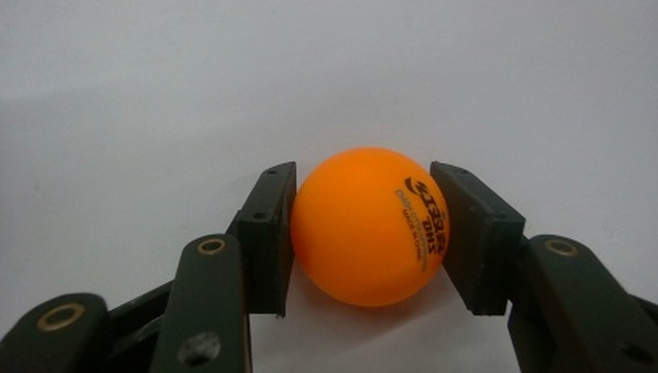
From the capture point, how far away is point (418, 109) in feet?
0.440

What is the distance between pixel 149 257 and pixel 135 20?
0.125 meters

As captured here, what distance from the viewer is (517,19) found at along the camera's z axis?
0.160 metres

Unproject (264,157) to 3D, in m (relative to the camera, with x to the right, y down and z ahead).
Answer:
(-0.024, -0.011, 0.124)

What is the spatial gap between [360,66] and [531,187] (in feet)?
0.272

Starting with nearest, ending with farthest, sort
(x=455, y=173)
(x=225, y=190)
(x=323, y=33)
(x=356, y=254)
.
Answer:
(x=356, y=254) → (x=455, y=173) → (x=225, y=190) → (x=323, y=33)

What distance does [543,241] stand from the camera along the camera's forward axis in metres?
0.068

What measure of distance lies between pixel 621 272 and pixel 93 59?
0.716 feet

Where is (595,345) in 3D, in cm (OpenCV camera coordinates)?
(3.6, 2.2, 4.6)

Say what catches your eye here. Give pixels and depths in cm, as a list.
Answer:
- orange ball (371, 226): 6.4 cm

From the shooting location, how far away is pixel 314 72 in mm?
145

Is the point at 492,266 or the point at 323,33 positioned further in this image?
the point at 323,33

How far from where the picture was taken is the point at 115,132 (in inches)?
5.14

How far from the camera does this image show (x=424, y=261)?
0.066 m

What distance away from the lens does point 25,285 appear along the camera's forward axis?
10.2 cm

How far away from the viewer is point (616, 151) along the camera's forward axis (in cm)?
12.3

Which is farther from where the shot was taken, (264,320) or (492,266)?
(264,320)

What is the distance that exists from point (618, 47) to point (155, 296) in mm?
202
